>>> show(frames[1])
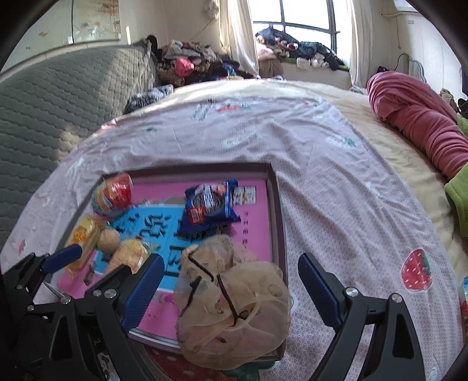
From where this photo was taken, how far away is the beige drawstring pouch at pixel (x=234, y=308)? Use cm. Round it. 9 centimetres.
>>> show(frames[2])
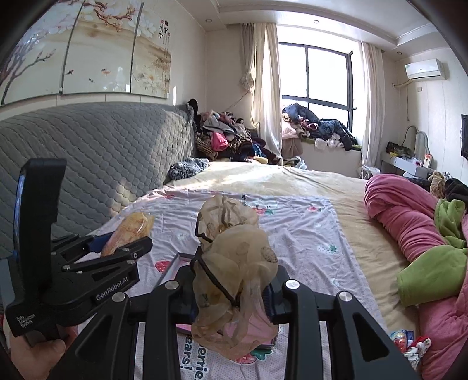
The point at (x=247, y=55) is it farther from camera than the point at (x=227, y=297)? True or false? True.
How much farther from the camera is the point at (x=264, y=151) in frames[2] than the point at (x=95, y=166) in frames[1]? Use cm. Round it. 179 centimetres.
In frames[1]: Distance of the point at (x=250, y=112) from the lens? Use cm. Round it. 45 centimetres.
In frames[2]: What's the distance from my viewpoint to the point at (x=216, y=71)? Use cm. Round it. 223 centimetres.
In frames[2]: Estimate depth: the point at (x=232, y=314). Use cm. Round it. 9 centimetres.
